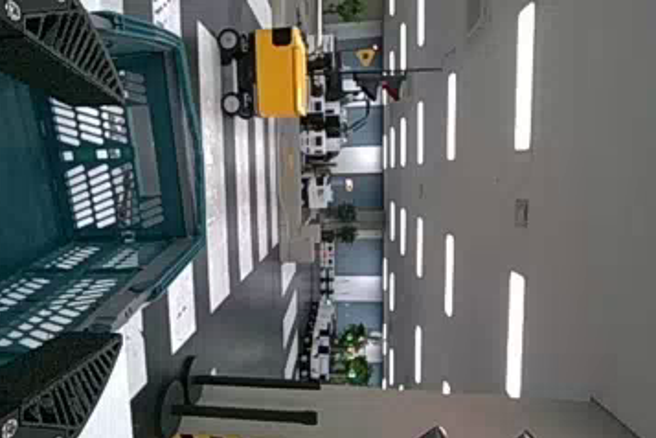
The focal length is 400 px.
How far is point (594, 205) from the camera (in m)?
2.619
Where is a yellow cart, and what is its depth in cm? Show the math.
Location: (267, 50)
Edge pixels: (262, 30), (265, 117)
Apparent span = √((265 − 262)² + (117 − 30)²) = 87 px
Real span ≈ 70.6 cm
Depth = focal length × real span ÷ apparent span = 400 × 70.6 ÷ 87 = 324.6 cm
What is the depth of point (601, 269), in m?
2.553
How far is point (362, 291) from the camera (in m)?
13.885
